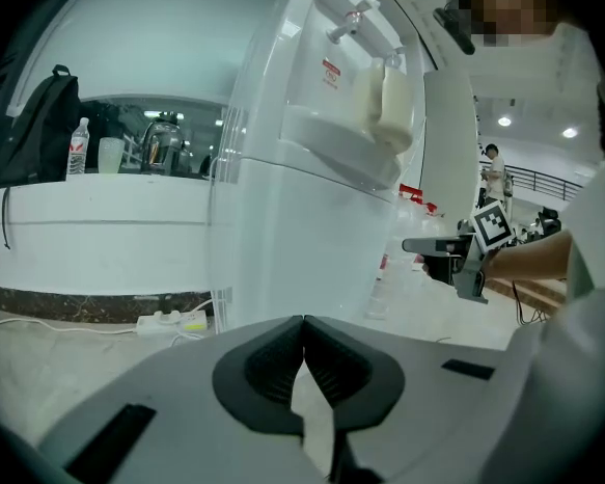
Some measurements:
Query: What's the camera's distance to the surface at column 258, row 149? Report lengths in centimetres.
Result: 11.6 centimetres
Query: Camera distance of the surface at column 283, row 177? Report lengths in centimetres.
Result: 13.4 centimetres
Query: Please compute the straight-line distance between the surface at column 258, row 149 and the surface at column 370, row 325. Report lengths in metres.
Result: 0.605 metres
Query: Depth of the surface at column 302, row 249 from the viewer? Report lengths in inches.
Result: 6.7 inches
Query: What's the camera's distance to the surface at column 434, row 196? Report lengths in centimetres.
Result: 93.9 centimetres
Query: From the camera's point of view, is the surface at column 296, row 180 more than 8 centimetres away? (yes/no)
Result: yes
